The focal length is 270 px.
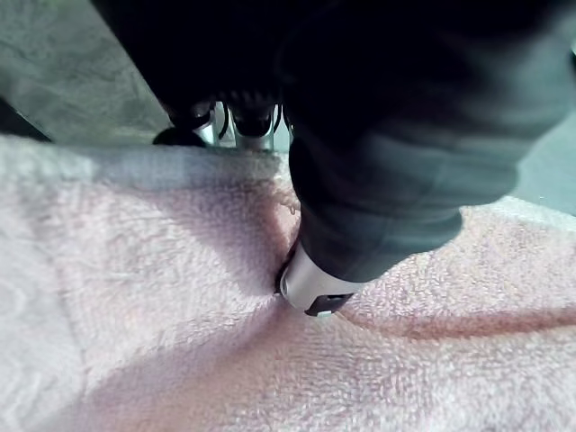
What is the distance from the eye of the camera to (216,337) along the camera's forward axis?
103mm

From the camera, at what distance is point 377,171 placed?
0.197 ft

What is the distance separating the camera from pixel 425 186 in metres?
0.061

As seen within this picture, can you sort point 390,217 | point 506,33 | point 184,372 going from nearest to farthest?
point 506,33 → point 390,217 → point 184,372

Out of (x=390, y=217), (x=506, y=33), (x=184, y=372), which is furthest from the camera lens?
(x=184, y=372)

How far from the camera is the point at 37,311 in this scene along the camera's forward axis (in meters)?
0.118

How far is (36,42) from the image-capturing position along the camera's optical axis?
0.408 ft

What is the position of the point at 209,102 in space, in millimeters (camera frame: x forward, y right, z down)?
(106, -32, -48)

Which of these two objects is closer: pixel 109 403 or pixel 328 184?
pixel 328 184

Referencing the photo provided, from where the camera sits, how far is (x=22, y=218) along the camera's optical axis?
12.4cm

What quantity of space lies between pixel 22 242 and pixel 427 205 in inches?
6.42

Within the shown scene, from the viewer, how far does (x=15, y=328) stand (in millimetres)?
112

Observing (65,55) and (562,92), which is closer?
(562,92)

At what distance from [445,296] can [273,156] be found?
0.288 ft

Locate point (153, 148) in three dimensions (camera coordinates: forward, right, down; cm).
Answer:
(13.0, -6.6, -3.7)

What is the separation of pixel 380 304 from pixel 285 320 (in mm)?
35

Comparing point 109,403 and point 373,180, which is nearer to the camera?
point 373,180

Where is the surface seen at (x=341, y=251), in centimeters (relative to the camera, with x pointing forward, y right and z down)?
(8.4, 1.5, 0.8)

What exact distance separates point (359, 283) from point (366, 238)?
0.058ft

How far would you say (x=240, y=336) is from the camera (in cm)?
10.1

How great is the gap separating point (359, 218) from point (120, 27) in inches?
3.22

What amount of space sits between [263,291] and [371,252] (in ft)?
0.141

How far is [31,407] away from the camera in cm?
10.5
